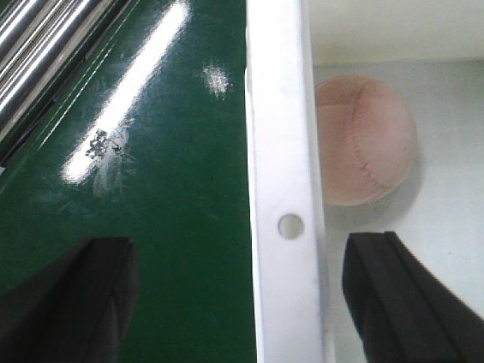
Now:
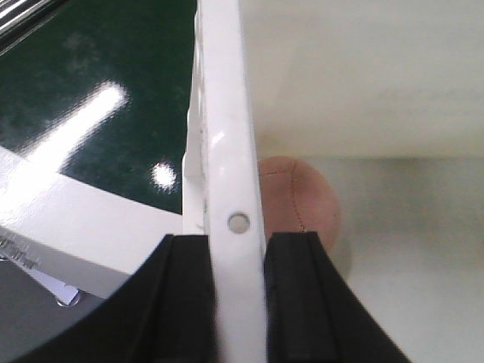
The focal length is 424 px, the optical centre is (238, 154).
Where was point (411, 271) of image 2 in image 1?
out of view
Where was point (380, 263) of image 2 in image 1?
[461, 197]
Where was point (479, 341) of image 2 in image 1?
out of view
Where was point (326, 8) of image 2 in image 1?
out of view
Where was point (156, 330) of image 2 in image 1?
on the gripper
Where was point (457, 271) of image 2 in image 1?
out of view
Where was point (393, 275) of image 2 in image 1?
[475, 210]
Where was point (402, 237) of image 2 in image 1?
out of view
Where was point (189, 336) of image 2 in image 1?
on the gripper
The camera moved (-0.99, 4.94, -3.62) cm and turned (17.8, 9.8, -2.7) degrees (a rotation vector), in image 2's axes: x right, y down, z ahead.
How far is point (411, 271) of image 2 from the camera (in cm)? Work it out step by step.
Match in image 1: out of view, so can't triangulate
Depth ≈ 35.8 cm
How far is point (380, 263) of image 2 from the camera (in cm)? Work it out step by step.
Match in image 1: (461, 197)
Lens distortion: small
Without the rotation = (461, 197) rotated by (-17.8, -9.8, 2.7) degrees = (384, 340)
Shift in y = 340 - 263 = 77 px
Pixels from centre = 340 - 154 = 186 px
Depth = (focal length · move down - pixels from centre · move ahead) / shift = (424 · 4.94 - 186 · (-3.62)) / 77 = (2094.56 - (-673.32)) / 77 = 2767.88 / 77 = 35.9 cm
